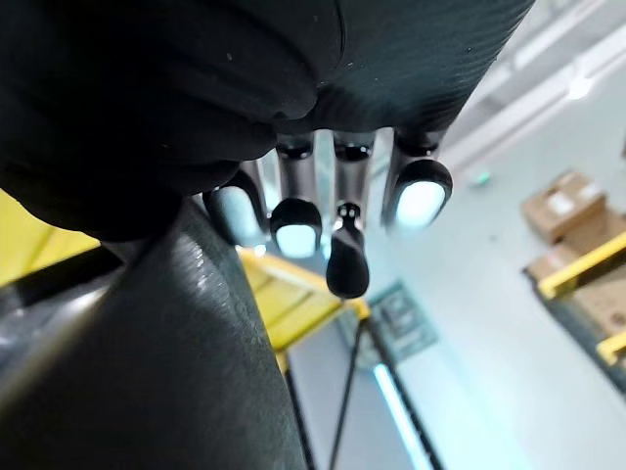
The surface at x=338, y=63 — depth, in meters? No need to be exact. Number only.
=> 0.07
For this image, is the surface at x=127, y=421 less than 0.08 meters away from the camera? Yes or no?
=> yes
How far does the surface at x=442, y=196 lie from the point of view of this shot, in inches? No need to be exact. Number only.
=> 4
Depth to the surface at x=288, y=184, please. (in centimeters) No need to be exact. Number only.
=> 13
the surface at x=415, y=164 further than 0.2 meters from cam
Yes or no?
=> no
